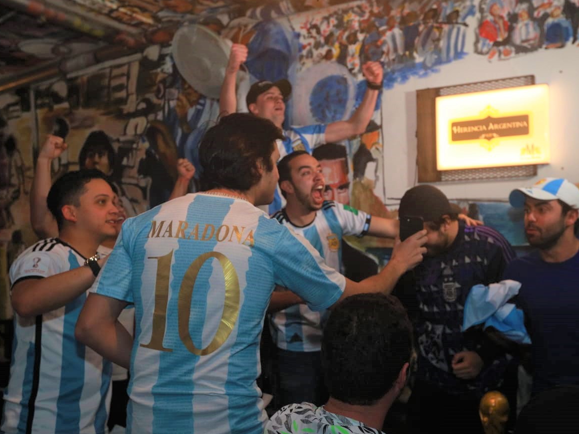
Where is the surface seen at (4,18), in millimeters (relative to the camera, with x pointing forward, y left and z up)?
(4627, 2386, 1668)

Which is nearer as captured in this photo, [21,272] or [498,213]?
[21,272]

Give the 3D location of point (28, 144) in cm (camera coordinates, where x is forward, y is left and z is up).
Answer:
(606, 286, 80)

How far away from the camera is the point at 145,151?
5.17 meters

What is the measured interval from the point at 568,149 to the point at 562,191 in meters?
0.51

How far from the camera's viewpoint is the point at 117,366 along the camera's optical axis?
3.50 metres

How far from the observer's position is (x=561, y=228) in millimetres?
3020

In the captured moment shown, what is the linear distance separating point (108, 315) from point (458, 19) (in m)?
3.09

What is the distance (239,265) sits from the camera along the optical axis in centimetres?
169

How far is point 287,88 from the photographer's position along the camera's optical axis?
174 inches

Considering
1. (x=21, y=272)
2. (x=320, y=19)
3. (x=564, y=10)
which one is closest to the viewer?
(x=21, y=272)

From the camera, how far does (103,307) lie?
70.5 inches

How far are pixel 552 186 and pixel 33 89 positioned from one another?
531 cm

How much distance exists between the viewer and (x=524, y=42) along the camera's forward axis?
352cm

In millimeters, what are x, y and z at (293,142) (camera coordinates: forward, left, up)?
(4285, -36, 584)

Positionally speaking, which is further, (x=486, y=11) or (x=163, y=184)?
(x=163, y=184)

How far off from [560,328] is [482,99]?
162 cm

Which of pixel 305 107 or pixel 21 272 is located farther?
pixel 305 107

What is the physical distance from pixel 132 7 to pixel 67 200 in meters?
2.50

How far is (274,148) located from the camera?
2013mm

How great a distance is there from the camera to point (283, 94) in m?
4.42

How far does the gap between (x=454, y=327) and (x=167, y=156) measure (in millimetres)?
3077

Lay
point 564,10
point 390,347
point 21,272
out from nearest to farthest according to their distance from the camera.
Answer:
point 390,347, point 21,272, point 564,10
